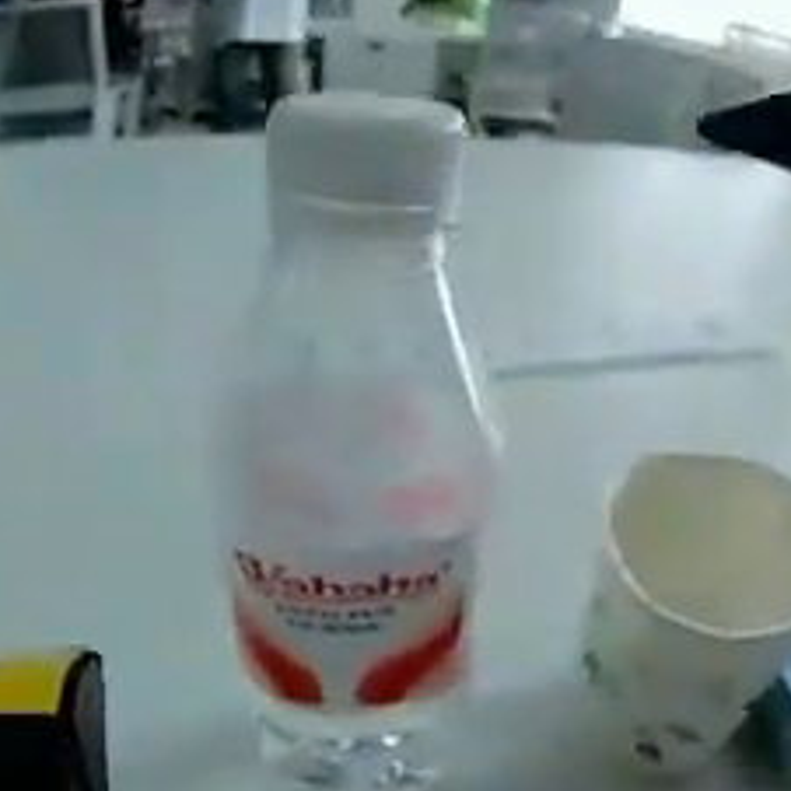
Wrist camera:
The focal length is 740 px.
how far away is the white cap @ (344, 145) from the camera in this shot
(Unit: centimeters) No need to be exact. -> Approximately 10 cm.
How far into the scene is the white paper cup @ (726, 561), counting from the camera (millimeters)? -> 198 mm from the camera.
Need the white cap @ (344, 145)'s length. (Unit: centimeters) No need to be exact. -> Somewhere around 3 cm.
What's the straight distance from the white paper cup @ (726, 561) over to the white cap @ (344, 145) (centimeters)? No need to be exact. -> My estimate is 16 cm.
